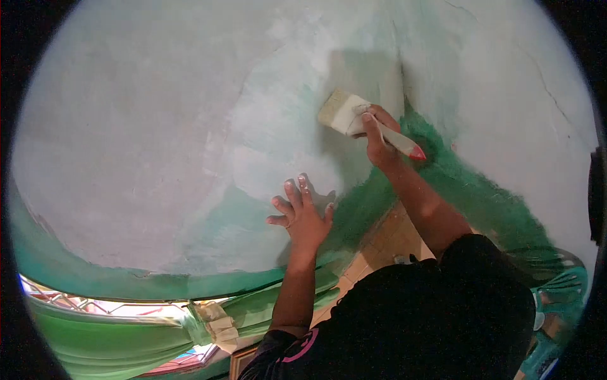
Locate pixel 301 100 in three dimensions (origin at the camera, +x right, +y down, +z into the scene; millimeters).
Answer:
(-8, -150, 279)

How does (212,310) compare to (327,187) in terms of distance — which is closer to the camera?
(212,310)

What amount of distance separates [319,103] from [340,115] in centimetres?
4.4

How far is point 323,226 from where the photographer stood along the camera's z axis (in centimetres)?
40.1

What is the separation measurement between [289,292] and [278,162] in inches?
10.37

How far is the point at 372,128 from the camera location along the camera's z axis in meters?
0.267

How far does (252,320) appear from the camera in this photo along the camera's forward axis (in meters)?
0.460

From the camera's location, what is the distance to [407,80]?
17.72 inches

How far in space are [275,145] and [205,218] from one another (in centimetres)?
15.7

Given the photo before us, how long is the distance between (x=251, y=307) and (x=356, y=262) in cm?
112.1

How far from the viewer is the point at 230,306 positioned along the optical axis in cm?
42.2

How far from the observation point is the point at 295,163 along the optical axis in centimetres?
35.8

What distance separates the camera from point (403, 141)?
0.852 ft

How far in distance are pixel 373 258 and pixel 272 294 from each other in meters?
1.036

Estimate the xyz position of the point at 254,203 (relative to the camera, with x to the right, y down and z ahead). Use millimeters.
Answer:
(-93, 13, 335)

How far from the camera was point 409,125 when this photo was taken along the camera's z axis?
67.2 centimetres

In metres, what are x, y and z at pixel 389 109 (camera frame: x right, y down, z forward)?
(0.260, -0.271, 0.528)

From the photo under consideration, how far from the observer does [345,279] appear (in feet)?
4.340

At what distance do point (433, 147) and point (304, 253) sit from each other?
70.1cm
